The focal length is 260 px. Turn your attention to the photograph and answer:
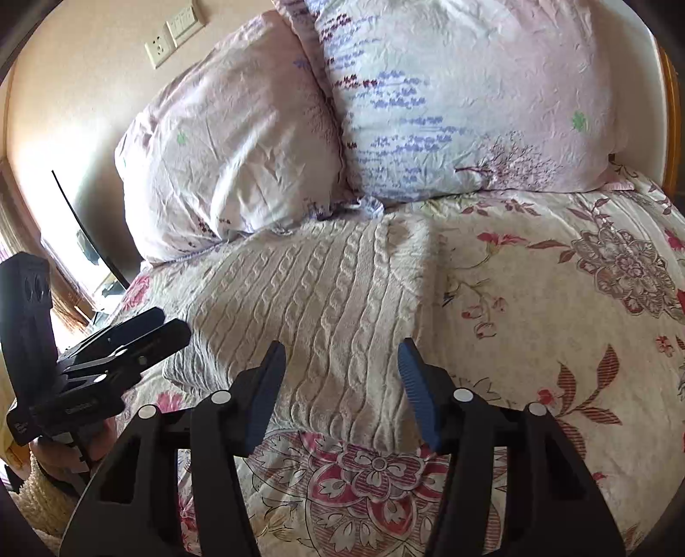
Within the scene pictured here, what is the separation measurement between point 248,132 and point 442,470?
1.279 feet

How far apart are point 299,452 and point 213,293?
16.1 cm

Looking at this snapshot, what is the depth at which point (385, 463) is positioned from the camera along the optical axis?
132mm

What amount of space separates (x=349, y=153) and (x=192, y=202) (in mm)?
254

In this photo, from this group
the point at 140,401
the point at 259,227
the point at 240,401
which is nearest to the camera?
the point at 240,401

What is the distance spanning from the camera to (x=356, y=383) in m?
0.138

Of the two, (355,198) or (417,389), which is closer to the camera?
(417,389)

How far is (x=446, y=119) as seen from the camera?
23.0cm

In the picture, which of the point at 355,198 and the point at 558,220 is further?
the point at 355,198

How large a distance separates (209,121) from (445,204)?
0.333 metres

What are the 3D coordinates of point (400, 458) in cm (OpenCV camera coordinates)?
(3.6, 11.1, 13.3)

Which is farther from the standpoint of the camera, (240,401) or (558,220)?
(558,220)

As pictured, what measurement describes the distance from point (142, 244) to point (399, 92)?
1.831ft

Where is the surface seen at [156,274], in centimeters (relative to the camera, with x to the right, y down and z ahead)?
(-40.8, -0.7, 47.5)

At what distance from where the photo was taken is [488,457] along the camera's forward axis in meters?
0.047

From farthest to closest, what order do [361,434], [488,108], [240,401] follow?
[488,108] > [361,434] > [240,401]

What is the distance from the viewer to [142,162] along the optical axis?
0.341 meters

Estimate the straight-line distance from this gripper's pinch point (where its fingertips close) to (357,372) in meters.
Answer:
0.022

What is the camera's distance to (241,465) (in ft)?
0.491

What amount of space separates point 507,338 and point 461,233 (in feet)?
0.439

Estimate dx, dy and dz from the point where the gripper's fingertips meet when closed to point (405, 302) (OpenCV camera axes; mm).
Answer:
(37, -22, 25)

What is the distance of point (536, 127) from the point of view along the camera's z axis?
0.190 meters

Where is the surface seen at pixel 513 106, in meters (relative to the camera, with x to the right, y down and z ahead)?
(0.177, -0.177, 0.185)

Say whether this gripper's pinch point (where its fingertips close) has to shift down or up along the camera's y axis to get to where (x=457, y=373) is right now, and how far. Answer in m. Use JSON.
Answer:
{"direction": "down", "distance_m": 0.029}

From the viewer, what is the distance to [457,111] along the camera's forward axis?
0.218 metres

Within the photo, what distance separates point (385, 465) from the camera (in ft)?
0.430

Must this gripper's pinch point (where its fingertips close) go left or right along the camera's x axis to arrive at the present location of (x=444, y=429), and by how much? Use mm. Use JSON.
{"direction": "right", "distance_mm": 29}
